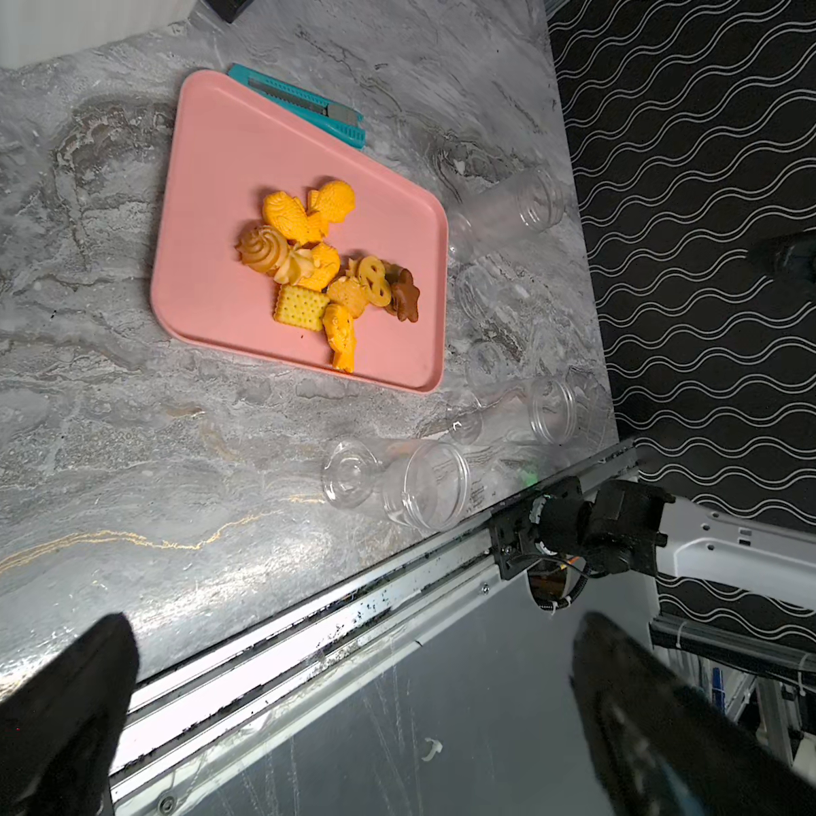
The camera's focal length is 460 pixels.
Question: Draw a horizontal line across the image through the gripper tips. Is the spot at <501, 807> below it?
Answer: yes

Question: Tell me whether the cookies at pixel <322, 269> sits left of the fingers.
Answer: yes

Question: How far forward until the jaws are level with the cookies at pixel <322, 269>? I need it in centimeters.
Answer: 34.9 cm

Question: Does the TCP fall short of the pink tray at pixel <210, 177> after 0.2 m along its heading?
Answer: yes

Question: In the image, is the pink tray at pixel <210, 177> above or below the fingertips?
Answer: above

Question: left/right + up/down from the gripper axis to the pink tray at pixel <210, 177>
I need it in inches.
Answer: 4.7 in to the left, then 2.4 in up

